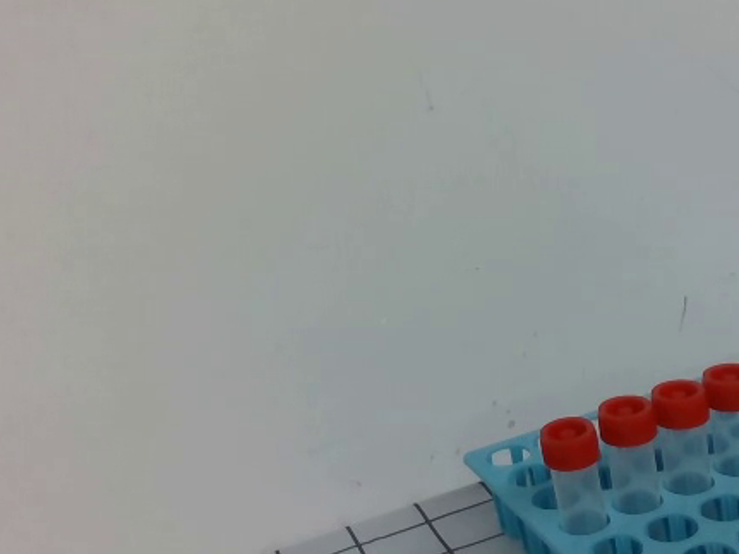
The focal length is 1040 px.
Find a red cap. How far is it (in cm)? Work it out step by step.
Position in the image: (570, 439)
Edge pixels: (543, 449), (596, 439)
Span in the image = √((596 - 543)² + (449 - 439)²) = 54 px
Actual span ≈ 2.6 cm
Depth = focal length · actual span / span in the image = 1040 · 2.6 / 54 = 50.1 cm
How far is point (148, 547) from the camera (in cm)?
61.4
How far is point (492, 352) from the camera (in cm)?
66.7
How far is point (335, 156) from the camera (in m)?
0.600
